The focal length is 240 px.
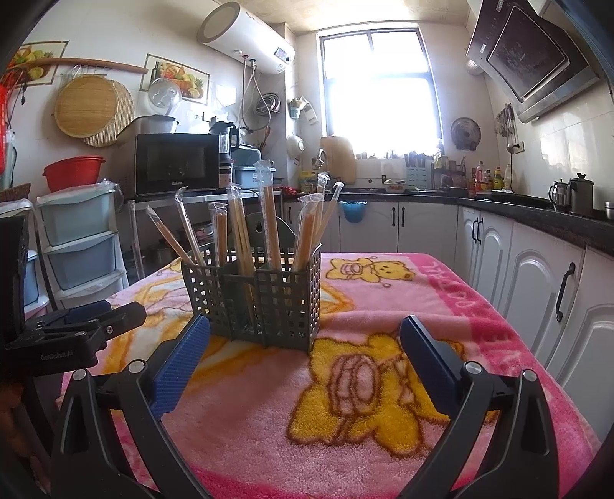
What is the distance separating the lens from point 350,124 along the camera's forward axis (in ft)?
6.660

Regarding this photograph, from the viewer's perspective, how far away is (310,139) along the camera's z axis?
2101mm

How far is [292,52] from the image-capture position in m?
1.567

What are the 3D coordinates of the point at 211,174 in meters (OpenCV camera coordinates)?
(-0.417, -0.347, 0.953)

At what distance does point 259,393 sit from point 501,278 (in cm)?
86.1

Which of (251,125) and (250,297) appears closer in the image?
(250,297)

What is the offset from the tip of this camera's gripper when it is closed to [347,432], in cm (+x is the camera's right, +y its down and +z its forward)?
(3.5, 11.5, 2.4)

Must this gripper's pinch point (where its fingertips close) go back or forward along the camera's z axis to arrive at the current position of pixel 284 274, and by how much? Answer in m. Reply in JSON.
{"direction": "forward", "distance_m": 0.120}

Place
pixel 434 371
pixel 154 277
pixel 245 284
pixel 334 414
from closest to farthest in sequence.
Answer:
pixel 434 371 < pixel 334 414 < pixel 245 284 < pixel 154 277

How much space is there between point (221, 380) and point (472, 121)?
7.702 feet

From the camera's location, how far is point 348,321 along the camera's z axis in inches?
12.74

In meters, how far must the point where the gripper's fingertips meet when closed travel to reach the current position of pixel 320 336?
0.191

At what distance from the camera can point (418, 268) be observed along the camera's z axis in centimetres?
54.0

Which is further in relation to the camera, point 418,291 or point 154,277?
point 154,277

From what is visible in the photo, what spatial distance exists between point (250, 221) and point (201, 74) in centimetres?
169.8

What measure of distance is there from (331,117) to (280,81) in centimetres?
64.0

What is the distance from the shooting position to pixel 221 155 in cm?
118.8

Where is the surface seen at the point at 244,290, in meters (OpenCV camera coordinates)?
(-0.071, 0.045, 0.271)

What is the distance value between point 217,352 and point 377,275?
379mm

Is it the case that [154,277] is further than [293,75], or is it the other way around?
[293,75]

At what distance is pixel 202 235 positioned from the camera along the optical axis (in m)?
1.077

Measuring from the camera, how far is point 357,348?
10.66 inches

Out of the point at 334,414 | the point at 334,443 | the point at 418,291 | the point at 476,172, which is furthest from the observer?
the point at 476,172

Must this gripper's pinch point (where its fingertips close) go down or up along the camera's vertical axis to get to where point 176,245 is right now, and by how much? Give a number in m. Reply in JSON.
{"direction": "up", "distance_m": 0.046}

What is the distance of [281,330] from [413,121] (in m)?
2.253

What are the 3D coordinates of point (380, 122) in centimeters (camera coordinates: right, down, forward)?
(71.4, -123.5, 191.2)

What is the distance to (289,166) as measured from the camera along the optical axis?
200.9 cm
